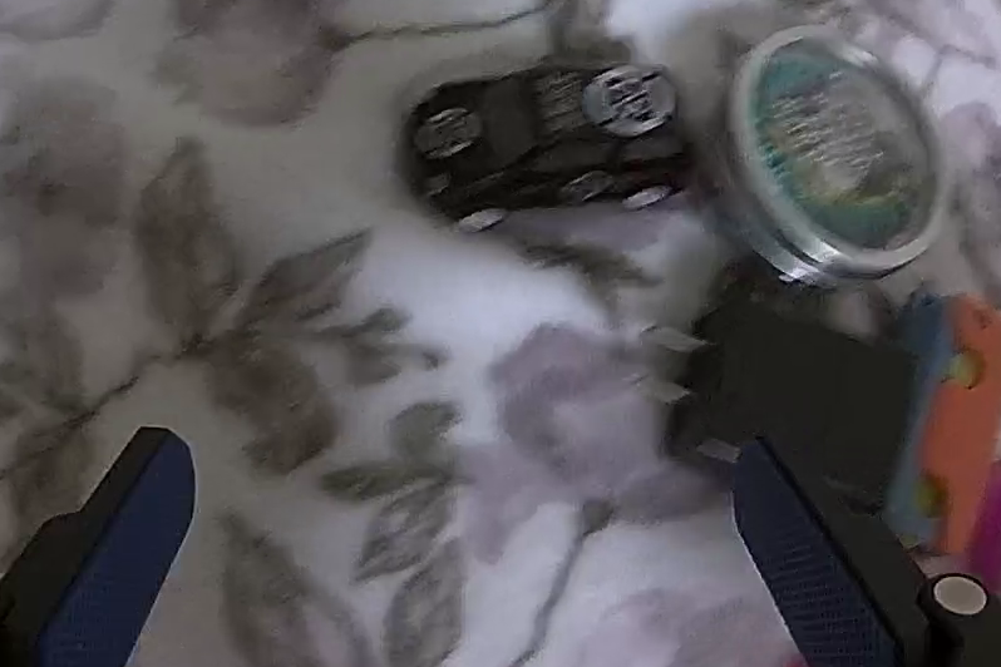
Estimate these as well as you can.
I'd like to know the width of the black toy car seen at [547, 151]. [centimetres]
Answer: I'd say 3 centimetres.
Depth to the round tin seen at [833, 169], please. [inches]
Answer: About 7 inches.
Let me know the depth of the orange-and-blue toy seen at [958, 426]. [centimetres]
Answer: 17 centimetres, roughly.
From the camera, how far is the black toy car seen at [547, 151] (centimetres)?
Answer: It's 17 centimetres away.
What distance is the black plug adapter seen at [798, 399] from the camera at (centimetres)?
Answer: It's 16 centimetres away.
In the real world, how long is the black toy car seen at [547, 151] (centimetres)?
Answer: That's around 7 centimetres.
